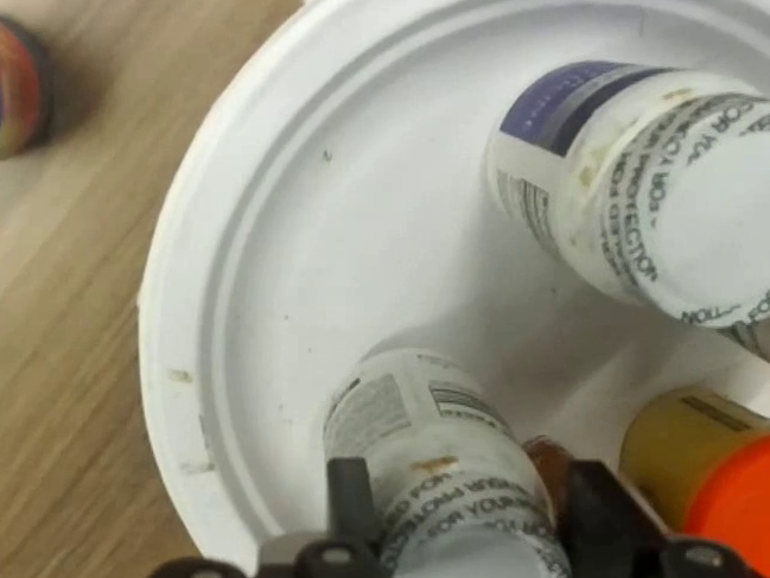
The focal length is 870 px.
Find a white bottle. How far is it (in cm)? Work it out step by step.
Position in the image: (673, 179)
Endpoints: (628, 301), (703, 71)
Span in the image = √((703 - 628)² + (301 - 71)²) = 242 px
Real span ≈ 4.4 cm
Distance from the camera = focal length · real span / span in the image = 870 · 4.4 / 242 = 15.8 cm
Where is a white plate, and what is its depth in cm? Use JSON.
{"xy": [336, 247], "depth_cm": 23.0}
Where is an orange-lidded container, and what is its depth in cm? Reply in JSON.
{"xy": [768, 488], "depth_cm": 20.3}
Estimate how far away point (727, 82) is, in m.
0.158
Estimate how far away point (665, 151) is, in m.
0.145
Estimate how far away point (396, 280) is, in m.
0.235
